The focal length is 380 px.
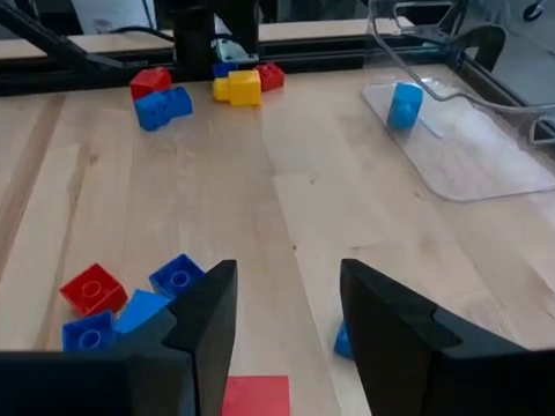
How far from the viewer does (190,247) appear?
31.0cm

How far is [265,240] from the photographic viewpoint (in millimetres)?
320

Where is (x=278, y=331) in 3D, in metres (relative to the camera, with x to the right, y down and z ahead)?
(0.000, 0.086, 0.263)

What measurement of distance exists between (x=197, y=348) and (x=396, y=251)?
282mm

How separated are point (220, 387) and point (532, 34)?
3.671 meters

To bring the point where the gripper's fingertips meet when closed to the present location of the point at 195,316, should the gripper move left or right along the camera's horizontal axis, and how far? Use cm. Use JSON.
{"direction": "left", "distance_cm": 1.8}

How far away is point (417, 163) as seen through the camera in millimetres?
401

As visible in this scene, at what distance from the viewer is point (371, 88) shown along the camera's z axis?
1.677ft

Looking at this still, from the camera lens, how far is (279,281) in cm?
29.2

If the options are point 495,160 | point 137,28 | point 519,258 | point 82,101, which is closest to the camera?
point 519,258

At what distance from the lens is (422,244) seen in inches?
12.82

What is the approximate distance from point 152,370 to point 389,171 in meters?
0.377

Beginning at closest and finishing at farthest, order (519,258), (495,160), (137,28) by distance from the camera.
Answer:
(519,258), (495,160), (137,28)

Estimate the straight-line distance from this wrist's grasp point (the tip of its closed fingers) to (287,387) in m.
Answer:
0.127

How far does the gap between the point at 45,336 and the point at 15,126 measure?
0.293m

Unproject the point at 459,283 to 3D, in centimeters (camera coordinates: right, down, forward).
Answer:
(14.1, 5.9, 30.0)

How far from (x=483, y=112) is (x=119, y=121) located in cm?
44.5

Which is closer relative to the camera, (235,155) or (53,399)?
(53,399)

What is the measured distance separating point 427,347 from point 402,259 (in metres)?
0.263

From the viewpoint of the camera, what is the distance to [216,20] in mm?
490

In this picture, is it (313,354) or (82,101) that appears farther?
(82,101)

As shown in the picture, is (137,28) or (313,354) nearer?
(313,354)

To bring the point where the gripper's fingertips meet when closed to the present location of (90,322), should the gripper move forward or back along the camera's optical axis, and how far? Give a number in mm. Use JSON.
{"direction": "forward", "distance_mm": 126}

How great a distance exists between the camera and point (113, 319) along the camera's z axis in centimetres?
24.0

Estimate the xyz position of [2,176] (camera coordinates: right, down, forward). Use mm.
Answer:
(-279, -32, 360)

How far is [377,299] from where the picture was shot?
8.0 centimetres

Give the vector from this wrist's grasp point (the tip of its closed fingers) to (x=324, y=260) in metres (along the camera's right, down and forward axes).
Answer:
(0.034, 0.024, 0.199)
